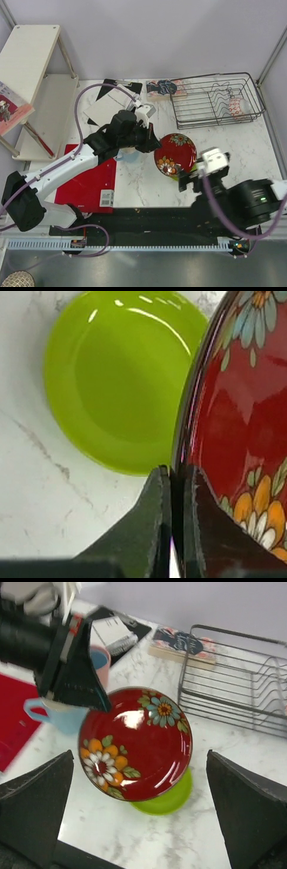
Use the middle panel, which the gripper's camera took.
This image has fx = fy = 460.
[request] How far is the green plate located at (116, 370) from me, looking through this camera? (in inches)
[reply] 13.9 in.
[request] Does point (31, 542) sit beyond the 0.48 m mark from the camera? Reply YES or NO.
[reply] NO.
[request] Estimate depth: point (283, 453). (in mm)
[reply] 224 mm.
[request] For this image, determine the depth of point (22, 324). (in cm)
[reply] 33.4 cm.
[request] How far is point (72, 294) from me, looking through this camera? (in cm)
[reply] 34.9 cm.
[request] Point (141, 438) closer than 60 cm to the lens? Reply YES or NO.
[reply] YES.
